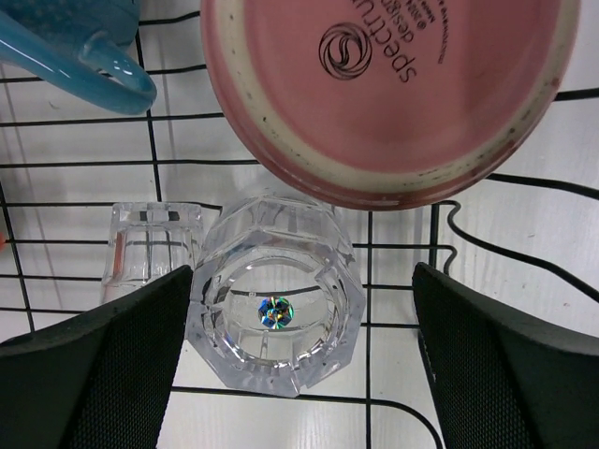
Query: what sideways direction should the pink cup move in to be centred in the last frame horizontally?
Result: left
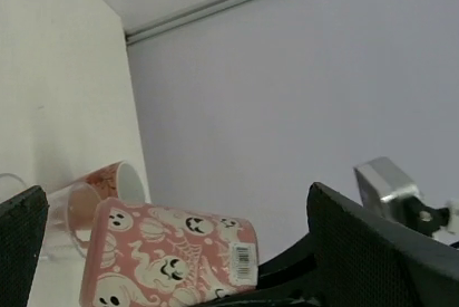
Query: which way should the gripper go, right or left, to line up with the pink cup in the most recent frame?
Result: left
